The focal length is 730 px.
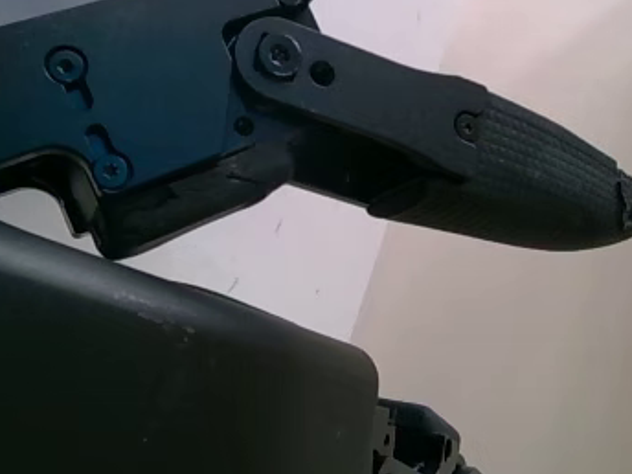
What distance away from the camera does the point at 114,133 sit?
0.076 meters

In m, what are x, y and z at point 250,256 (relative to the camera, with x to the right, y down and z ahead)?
(-0.036, 0.010, 0.406)

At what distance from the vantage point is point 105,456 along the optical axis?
0.064 m

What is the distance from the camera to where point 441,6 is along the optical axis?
53.7cm

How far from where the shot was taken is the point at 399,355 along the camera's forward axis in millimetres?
544

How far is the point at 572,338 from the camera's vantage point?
1.652 feet

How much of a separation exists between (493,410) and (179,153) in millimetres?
476

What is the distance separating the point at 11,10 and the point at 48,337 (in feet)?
0.612

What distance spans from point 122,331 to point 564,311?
0.485m

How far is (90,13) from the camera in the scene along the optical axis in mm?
75

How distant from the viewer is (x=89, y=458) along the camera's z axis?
0.208 feet

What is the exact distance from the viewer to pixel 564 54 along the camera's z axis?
54.4 centimetres

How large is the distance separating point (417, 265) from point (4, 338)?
0.501 metres

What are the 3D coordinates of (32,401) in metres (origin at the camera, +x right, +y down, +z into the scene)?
(-0.023, 0.013, 0.061)

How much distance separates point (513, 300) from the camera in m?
0.522

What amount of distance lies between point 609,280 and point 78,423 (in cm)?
49.3

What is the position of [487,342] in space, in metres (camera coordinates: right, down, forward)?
(0.123, 0.075, 0.524)
